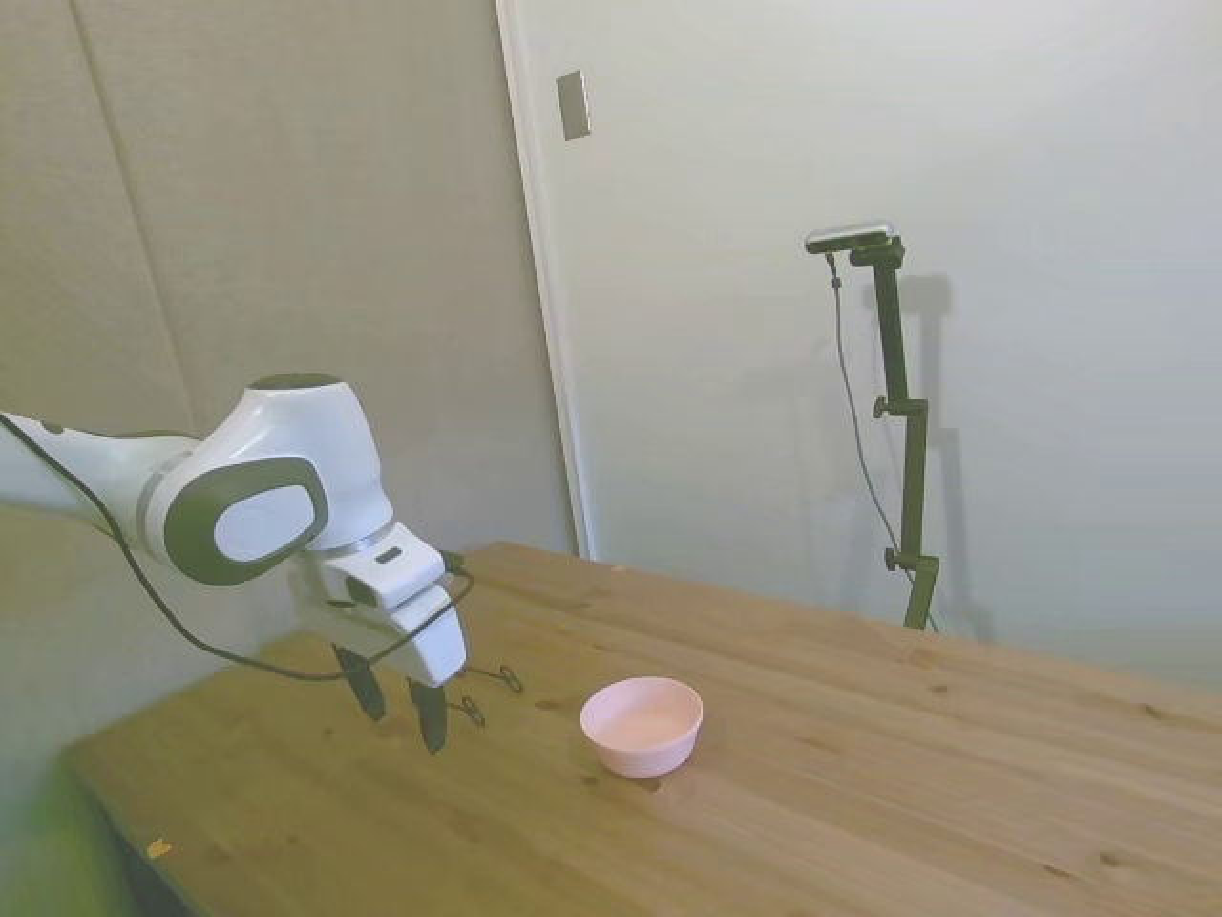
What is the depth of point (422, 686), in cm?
63.9
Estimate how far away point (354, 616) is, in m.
0.650
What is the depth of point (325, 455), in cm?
56.7
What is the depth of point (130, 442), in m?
0.579
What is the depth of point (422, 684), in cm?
63.6
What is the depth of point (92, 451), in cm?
54.7
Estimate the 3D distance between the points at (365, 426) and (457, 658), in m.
0.201
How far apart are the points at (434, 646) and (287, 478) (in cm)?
17.4
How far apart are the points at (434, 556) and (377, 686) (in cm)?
20.0
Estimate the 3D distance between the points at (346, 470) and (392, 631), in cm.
14.0
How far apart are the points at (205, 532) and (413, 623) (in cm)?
16.4
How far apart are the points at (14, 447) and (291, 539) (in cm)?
18.6
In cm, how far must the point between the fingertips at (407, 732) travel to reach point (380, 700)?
4.5
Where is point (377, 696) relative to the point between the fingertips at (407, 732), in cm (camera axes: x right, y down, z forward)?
-3.4, -2.9, 1.7
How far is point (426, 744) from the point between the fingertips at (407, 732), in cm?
4.9
